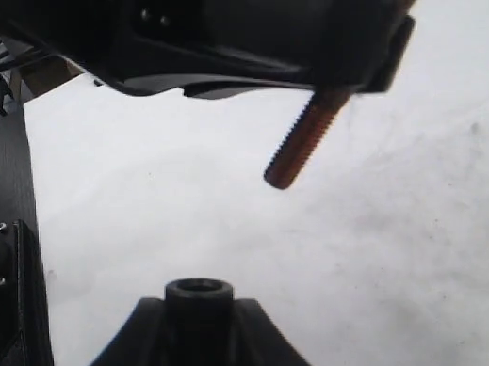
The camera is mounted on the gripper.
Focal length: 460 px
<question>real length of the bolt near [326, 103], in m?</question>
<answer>approx. 0.033 m</answer>
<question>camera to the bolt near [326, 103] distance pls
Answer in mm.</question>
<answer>approx. 122 mm</answer>
